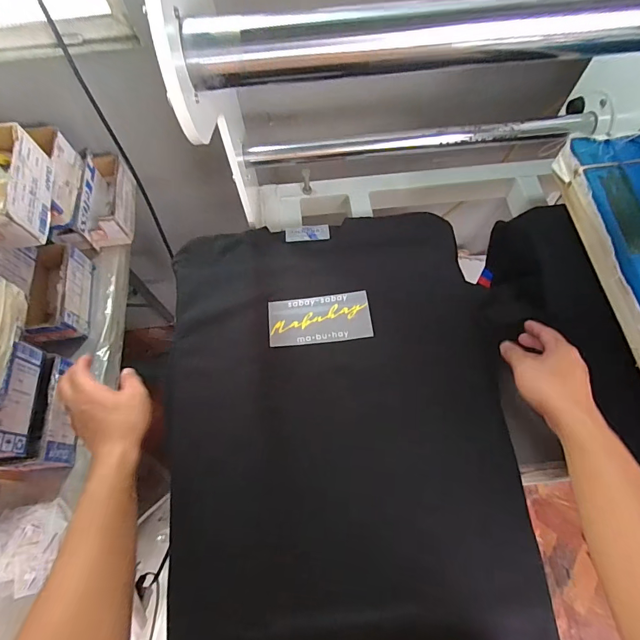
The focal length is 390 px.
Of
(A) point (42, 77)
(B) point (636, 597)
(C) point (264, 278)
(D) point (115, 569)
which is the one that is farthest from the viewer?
(A) point (42, 77)

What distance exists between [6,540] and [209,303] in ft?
1.500

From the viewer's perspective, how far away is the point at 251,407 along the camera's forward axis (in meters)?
0.493

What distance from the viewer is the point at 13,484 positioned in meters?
0.593

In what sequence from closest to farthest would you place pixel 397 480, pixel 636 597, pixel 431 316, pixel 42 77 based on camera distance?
pixel 636 597 → pixel 397 480 → pixel 431 316 → pixel 42 77

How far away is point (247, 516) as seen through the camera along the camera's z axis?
445mm

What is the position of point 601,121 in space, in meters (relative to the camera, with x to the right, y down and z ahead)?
(0.453, -0.320, 0.620)

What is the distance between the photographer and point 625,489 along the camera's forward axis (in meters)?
0.343

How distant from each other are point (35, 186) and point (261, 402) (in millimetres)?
478

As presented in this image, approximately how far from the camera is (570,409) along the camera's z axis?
1.304ft

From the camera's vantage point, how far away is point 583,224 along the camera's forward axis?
50.9cm

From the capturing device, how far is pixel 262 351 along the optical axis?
52.7 centimetres

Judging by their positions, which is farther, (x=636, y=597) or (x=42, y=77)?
(x=42, y=77)

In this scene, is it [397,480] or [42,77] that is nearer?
[397,480]

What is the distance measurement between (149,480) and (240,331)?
0.447m

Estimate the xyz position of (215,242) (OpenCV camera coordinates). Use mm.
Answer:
(-166, -124, 616)

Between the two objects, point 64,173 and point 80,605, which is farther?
point 64,173

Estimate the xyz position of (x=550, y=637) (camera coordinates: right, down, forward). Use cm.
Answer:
(24.3, 33.5, 40.8)

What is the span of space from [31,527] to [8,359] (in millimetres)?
270

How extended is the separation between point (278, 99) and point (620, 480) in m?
0.782

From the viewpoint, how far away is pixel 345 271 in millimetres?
589

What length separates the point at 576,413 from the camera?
392 mm

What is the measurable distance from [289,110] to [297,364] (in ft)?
1.770
